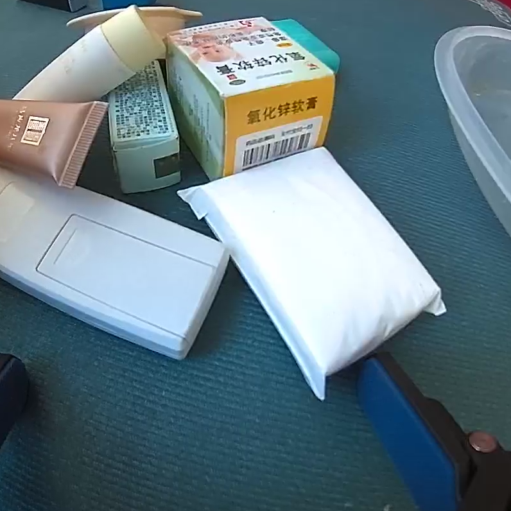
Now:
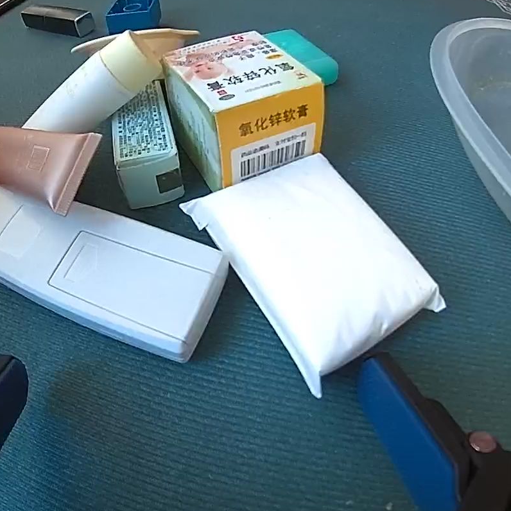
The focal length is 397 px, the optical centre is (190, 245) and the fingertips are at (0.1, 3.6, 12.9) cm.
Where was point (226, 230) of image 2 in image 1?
[229, 221]
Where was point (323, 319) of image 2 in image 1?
[328, 318]
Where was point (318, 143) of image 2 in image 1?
[322, 137]
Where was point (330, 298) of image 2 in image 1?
[337, 297]
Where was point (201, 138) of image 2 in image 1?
[203, 123]
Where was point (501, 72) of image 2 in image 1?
[496, 80]
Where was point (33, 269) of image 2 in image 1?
[19, 254]
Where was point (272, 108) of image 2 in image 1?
[282, 97]
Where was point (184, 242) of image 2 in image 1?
[183, 231]
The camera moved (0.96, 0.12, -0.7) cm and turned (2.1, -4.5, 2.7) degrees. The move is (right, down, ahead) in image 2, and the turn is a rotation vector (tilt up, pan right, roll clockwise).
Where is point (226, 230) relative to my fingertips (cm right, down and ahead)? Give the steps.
In image 1: (229, 221)
Lens distortion: small
Without the rotation = (229, 221) rotated by (-2.1, 4.5, -2.7) degrees = (260, 233)
Shift in x = 260 − 226 = 34 px
Pixels from centre = 260 − 190 = 70 px
Depth = (focal length × move right − pixels from centre × move ahead) / shift = (397 × 0.96 − 70 × (-0.7)) / 34 = (381.12 − (-49)) / 34 = 430.12 / 34 = 12.7 cm
Right of the camera = (x − centre x) × depth / focal length = (226 − 190) × 12.7 / 397 = 1.2 cm
Down from the camera = (y − centre y) × depth / focal length = (230 − 245) × 12.7 / 397 = -0.5 cm
Offset = (right, down, depth) − fingertips = (1.2, -0.5, 12.7) − (0.1, 3.6, 12.9) = (1.1, -4.1, -0.2) cm
Would closing now pinch that exact spot? no
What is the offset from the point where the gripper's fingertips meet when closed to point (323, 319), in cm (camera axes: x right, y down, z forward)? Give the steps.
In image 1: (328, 318)
Lens distortion: small
Without the rotation = (328, 318) rotated by (-2.1, 4.5, -2.7) degrees = (369, 328)
Shift in x = 369 − 323 = 46 px
Pixels from centre = 369 − 190 = 179 px
Depth = (focal length × move right − pixels from centre × move ahead) / shift = (397 × 0.96 − 179 × (-0.7)) / 46 = (381.12 − (-125.3)) / 46 = 506.42 / 46 = 11.0 cm
Right of the camera ≈ 3.9 cm
Down from the camera ≈ 2.2 cm
Offset = (right, down, depth) − fingertips = (3.9, 2.2, 11.0) − (0.1, 3.6, 12.9) = (3.8, -1.4, -1.9) cm
Would closing now pinch that exact spot? no
